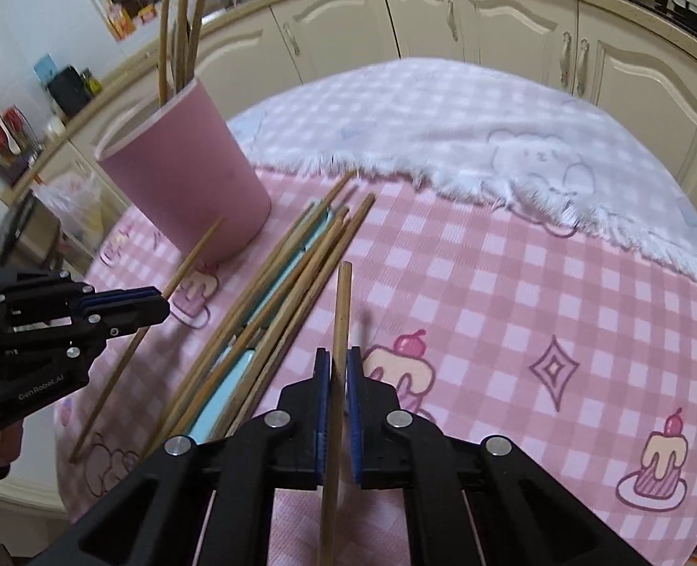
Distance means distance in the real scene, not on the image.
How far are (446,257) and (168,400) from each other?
18.4cm

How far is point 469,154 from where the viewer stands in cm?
19.7

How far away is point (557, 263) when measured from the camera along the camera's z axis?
146mm

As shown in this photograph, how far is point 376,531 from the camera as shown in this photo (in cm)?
10.7

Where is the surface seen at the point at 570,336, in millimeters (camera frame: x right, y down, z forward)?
(108, 26, 126)

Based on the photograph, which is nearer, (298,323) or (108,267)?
(298,323)

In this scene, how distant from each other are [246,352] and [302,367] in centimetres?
3.2

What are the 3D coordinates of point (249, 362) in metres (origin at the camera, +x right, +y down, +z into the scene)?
(-0.050, 0.041, 0.156)

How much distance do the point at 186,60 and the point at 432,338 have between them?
0.20 metres

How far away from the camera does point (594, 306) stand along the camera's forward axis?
0.421 feet

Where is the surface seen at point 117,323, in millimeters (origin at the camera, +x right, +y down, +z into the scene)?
(-121, 22, 136)

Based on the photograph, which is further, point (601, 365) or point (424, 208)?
point (424, 208)

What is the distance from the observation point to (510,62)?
0.62m

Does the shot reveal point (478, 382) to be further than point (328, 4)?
No

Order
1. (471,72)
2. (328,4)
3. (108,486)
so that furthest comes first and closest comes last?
(328,4)
(471,72)
(108,486)

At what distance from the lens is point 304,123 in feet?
0.90

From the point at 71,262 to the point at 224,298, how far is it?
3.557ft

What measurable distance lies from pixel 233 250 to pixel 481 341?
0.16 metres

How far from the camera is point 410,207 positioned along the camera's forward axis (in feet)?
0.63

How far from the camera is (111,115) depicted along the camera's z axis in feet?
2.55

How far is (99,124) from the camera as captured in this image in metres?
0.77

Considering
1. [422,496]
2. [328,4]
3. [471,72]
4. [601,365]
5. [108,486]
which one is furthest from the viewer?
[328,4]

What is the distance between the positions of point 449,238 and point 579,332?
89 mm
